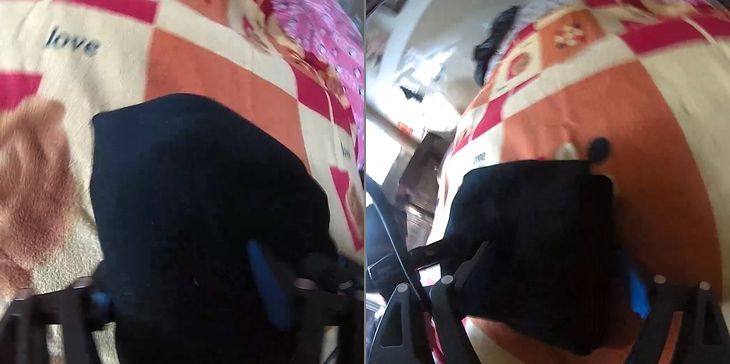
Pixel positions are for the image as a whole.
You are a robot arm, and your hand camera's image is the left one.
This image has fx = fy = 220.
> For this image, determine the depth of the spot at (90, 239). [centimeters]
Approx. 11.7 cm.
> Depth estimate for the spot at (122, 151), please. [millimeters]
Approx. 126 mm.
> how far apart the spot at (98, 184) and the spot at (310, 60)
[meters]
Approx. 1.121 m.
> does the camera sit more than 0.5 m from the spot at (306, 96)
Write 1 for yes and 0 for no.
0
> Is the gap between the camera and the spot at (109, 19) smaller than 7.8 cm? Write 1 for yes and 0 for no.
0
